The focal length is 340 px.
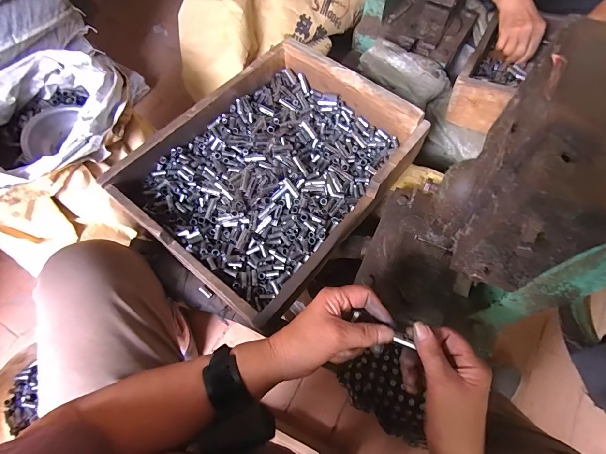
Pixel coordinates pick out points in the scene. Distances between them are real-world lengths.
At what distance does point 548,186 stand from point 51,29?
120.0cm

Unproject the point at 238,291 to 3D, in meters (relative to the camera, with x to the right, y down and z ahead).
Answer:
(-0.099, 0.099, 0.514)

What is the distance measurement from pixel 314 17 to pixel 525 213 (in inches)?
33.72

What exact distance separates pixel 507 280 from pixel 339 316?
16.2 cm

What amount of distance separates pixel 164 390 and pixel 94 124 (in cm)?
50.2

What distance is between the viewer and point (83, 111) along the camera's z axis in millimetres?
601

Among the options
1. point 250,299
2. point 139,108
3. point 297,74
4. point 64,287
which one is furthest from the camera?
point 139,108

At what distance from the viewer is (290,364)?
0.331m

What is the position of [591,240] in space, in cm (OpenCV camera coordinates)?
(19.3, 0.9, 22.5)

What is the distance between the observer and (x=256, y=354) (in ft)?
1.131

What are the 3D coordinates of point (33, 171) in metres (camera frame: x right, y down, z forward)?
(-0.451, -0.093, 0.559)

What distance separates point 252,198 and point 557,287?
0.427m

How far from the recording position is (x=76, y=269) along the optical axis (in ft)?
1.445

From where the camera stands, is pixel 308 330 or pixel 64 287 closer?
pixel 308 330

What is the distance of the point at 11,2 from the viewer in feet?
2.603

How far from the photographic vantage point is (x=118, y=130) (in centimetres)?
63.5

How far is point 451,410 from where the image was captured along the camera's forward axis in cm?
31.6

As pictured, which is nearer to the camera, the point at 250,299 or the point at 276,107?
the point at 250,299

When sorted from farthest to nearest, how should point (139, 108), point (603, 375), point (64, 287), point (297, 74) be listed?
point (139, 108) > point (297, 74) > point (64, 287) > point (603, 375)

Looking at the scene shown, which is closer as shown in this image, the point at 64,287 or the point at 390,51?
the point at 64,287

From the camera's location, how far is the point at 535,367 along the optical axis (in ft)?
2.701

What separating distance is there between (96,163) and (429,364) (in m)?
0.644

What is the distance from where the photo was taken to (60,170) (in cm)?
58.1
